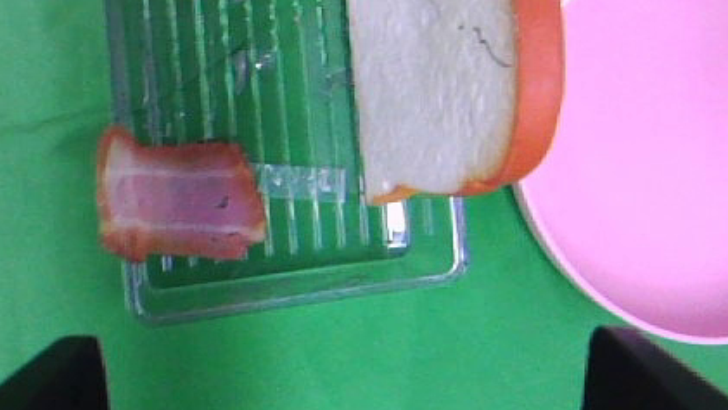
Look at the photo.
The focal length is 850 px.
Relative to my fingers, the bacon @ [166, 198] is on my left.
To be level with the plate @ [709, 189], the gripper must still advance 29 centimeters.
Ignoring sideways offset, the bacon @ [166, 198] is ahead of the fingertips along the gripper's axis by 23 centimeters.
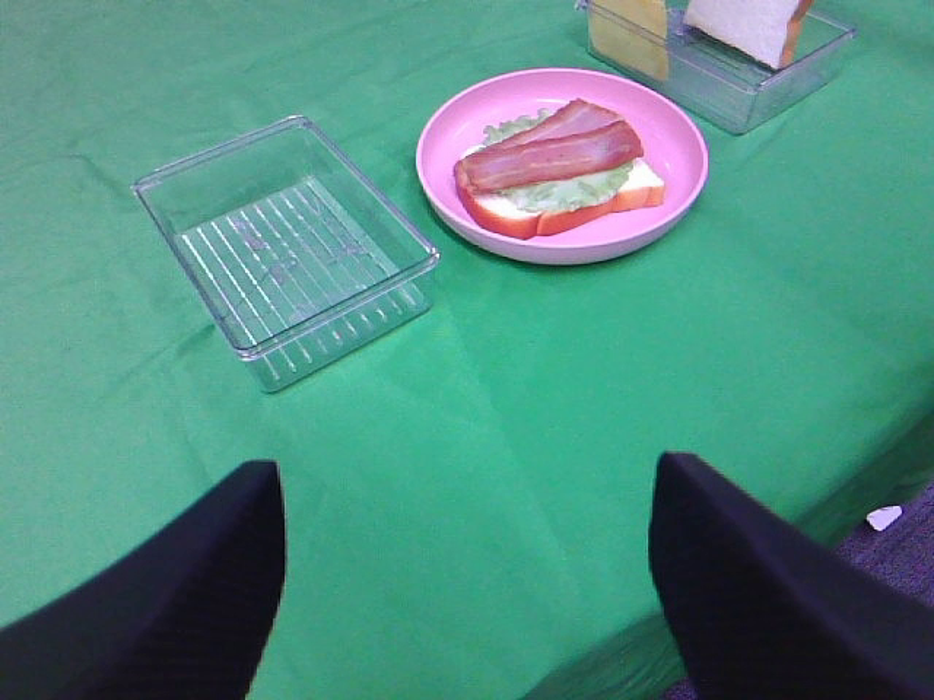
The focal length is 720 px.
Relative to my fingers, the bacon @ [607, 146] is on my right.
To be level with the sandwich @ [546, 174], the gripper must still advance 41 centimeters.
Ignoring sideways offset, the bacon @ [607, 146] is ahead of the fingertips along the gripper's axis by 43 centimeters.
